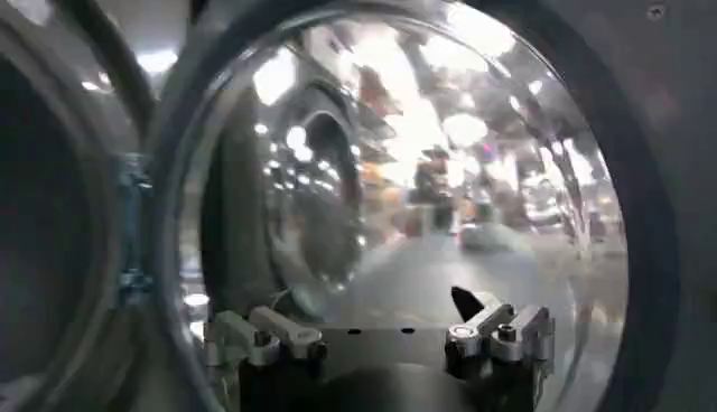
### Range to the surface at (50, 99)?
Estimated at 32.4 cm.

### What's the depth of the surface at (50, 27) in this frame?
32.1 cm or so.

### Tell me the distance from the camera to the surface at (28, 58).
It's 31.0 cm away.

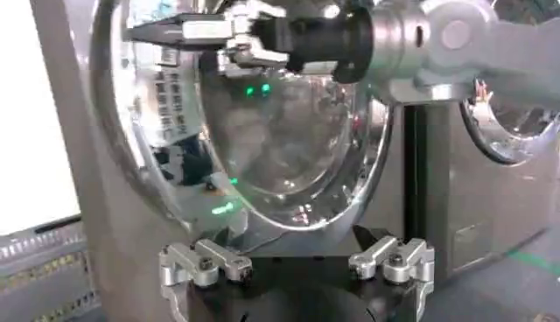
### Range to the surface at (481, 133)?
Estimated at 67.8 cm.

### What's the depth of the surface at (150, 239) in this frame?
46.6 cm or so.

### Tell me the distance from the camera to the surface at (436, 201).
It's 67.5 cm away.

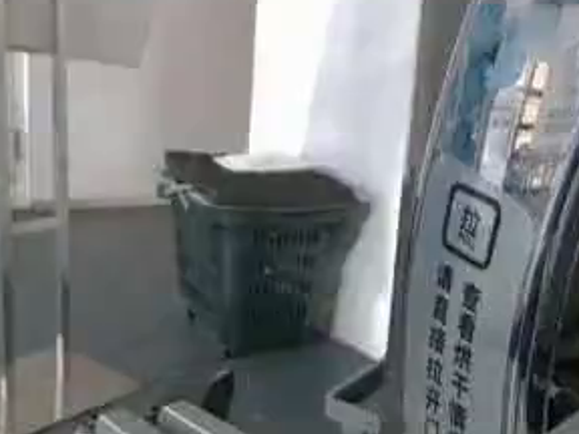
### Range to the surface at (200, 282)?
Estimated at 155.4 cm.

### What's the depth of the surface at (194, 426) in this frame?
15.6 cm or so.

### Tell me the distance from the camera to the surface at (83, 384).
It's 130.1 cm away.

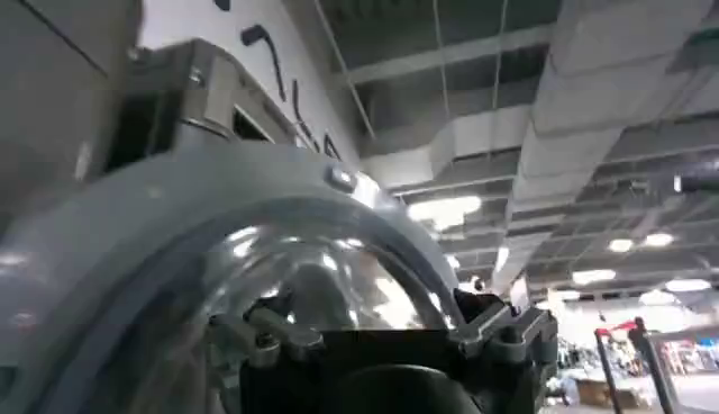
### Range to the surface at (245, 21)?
Estimated at 251.1 cm.

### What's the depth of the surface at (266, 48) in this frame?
280.6 cm or so.

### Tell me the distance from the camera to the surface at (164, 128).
It's 39.2 cm away.

